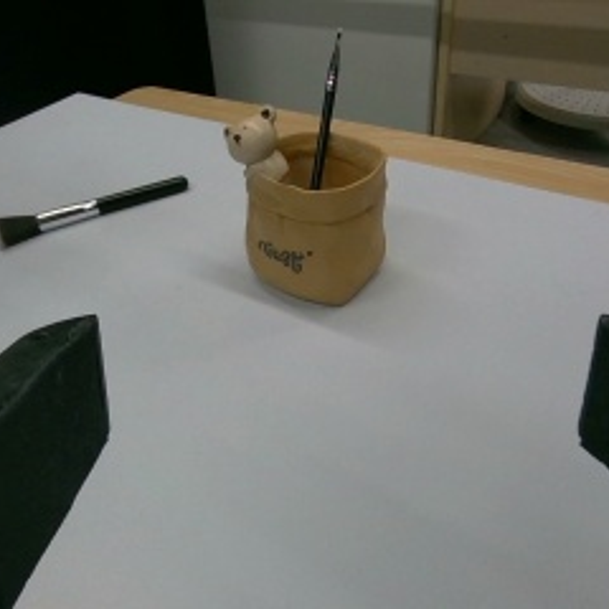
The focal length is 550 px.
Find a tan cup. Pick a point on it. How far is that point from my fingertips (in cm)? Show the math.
Where the fingertips would meet: pixel (336, 336), depth ~ 11.2 cm
Tan cup: pixel (315, 229), depth ~ 28.9 cm
Ahead = object depth - fingertip depth = 28.9 - 11.2 = 17.7 cm
Right of the fingertips ~ 0.3 cm
Down from the fingertips ~ -4.6 cm
Straight-line distance = sqrt(ahead**2 + right**2 + down**2) = sqrt(17.7**2 + 0.3**2 + (-4.6)**2) = 18.3 cm
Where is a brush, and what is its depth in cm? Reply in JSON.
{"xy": [19, 227], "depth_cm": 40.6}
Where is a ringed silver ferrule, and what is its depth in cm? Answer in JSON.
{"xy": [64, 216], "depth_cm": 41.9}
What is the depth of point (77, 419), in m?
0.08
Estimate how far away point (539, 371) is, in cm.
27.3
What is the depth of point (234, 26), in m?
1.64
